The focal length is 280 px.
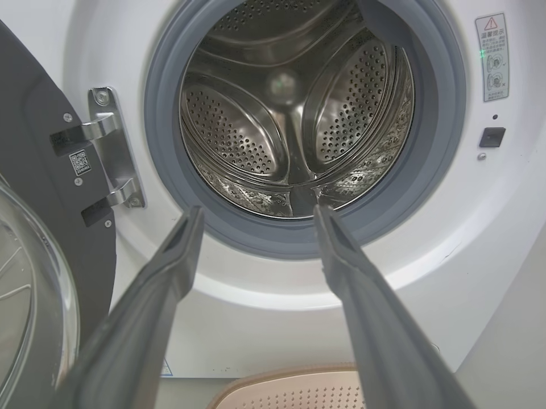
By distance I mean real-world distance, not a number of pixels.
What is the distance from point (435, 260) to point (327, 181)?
1.312 feet

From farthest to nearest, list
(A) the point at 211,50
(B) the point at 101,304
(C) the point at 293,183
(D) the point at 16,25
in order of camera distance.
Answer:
1. (C) the point at 293,183
2. (A) the point at 211,50
3. (B) the point at 101,304
4. (D) the point at 16,25

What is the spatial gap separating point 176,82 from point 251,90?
38.8 cm

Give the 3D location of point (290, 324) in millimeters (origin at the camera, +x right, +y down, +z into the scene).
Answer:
(27, 191, 453)

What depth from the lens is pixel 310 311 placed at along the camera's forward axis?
435 mm

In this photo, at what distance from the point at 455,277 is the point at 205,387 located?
1.620 ft

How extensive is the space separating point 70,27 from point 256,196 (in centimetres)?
53.7

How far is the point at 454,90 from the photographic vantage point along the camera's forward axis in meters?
0.283

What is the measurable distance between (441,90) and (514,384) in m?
0.607

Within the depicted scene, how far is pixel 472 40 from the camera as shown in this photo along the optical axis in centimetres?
26.2

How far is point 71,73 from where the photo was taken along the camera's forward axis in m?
0.264

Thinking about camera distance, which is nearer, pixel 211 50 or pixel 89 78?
pixel 89 78

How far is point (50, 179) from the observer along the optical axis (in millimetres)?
234

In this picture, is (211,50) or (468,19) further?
(211,50)

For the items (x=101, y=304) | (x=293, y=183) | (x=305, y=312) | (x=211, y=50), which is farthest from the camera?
(x=293, y=183)

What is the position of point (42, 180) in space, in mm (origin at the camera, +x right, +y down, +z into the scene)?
(-195, -20, 227)

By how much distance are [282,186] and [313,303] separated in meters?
0.401

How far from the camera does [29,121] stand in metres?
0.210

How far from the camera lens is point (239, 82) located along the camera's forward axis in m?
0.631

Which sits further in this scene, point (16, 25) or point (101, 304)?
point (101, 304)

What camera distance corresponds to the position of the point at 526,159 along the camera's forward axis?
309 millimetres

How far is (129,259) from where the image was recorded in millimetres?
380

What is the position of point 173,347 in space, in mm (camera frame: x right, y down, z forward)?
(-175, 253, 491)
